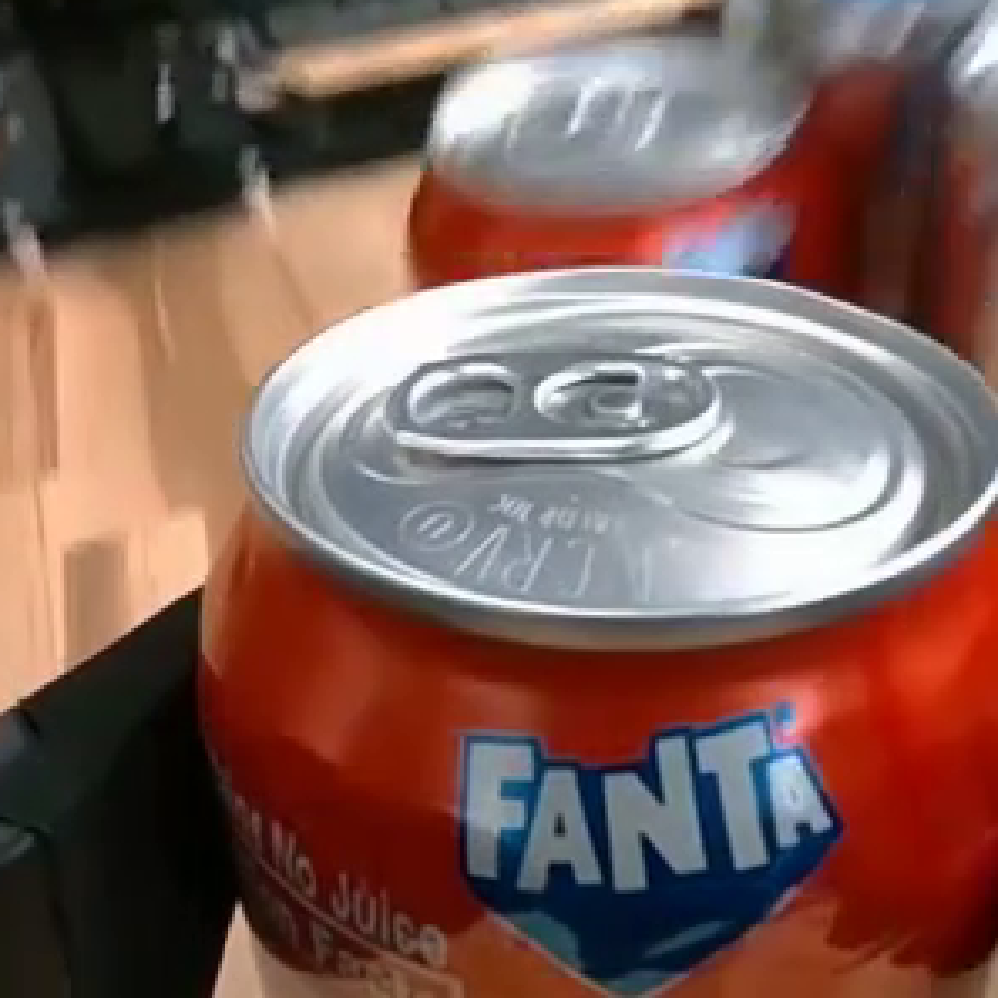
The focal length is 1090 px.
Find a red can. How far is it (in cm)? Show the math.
Pixel: (616, 159)
Edge pixels: (429, 159), (825, 165)
Apparent span = √((825 - 429)² + (165 - 159)²) = 396 px
Physical span ≈ 5.8 cm
Depth = focal length · physical span / apparent span = 1090 · 5.8 / 396 = 16.0 cm
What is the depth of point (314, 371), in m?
0.087
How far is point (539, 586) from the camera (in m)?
0.067
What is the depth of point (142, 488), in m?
0.363
